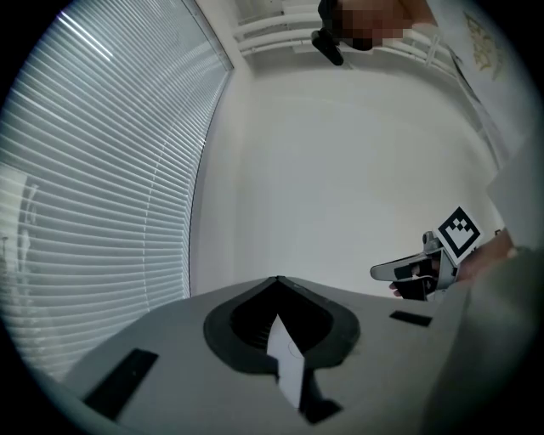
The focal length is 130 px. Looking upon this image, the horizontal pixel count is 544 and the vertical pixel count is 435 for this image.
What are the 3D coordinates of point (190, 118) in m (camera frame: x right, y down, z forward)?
(-0.353, -0.422, 0.416)

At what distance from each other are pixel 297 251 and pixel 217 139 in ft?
2.277

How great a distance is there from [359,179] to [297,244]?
18.43 inches

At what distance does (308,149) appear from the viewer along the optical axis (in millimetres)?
673

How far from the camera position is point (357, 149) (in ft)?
1.983

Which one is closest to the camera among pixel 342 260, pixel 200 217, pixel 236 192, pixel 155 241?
pixel 155 241

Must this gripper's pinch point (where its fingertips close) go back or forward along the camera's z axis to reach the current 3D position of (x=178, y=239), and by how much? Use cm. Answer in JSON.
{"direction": "forward", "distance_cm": 29.1}

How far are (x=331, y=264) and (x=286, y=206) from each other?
36.4cm

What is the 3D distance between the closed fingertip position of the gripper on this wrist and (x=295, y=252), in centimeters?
51.5

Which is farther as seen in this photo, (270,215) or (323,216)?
(270,215)

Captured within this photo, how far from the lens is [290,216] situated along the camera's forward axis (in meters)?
0.636

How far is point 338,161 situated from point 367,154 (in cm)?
18.9

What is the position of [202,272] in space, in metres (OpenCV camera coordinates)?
(-0.282, 0.225, 0.454)

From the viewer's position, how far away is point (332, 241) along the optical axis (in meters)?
0.567

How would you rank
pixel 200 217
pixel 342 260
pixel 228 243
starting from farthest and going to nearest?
1. pixel 228 243
2. pixel 342 260
3. pixel 200 217

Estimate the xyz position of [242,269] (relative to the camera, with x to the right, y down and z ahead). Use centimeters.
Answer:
(-16.2, 28.7, 64.8)

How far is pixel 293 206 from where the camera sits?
25.18 inches

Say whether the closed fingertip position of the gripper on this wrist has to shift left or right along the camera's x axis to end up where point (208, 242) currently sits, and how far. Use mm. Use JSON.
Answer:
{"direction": "left", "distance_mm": 281}

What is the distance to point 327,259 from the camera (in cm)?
55.9

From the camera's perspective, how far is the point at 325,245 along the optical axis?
0.571m

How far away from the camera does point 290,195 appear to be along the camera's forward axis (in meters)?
0.653

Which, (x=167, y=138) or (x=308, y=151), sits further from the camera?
(x=308, y=151)

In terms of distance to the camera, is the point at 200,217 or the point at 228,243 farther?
the point at 228,243

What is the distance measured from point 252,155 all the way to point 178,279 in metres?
0.754

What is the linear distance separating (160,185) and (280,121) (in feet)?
2.669

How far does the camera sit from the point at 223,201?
2.026ft

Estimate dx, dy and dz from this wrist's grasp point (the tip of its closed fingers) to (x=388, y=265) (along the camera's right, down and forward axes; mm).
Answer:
(182, 28, 50)
